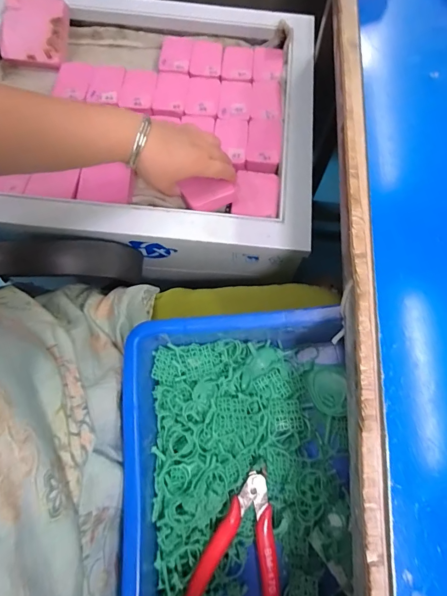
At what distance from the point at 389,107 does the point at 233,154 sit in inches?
8.64

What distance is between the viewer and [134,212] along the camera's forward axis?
42.2cm

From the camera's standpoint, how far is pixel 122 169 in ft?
1.476

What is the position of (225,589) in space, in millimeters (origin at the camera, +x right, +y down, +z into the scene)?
(4, 221, 330)

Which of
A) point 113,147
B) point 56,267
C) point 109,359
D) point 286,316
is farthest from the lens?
point 56,267

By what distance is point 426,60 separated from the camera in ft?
0.945

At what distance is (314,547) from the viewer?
0.326m

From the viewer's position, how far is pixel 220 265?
1.636 ft

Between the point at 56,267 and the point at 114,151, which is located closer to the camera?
the point at 114,151

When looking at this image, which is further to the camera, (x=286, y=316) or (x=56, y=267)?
(x=56, y=267)

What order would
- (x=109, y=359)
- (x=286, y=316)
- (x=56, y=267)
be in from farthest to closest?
(x=56, y=267) → (x=109, y=359) → (x=286, y=316)

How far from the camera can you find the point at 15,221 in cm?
42.1

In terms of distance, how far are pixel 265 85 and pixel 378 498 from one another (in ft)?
1.649

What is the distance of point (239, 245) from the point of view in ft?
1.370

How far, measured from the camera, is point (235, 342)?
14.37 inches

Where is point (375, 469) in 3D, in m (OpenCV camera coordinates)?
(0.085, 0.091, 0.217)

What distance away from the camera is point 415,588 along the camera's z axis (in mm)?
200

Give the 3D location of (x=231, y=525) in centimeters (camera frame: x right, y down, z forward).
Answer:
(0.8, 17.5, 32.8)

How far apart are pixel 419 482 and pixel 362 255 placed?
13.3 cm

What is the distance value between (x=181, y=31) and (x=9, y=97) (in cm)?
36.2

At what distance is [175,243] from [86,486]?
0.794 feet

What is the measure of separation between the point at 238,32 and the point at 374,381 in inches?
21.85

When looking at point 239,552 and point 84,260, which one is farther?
point 84,260
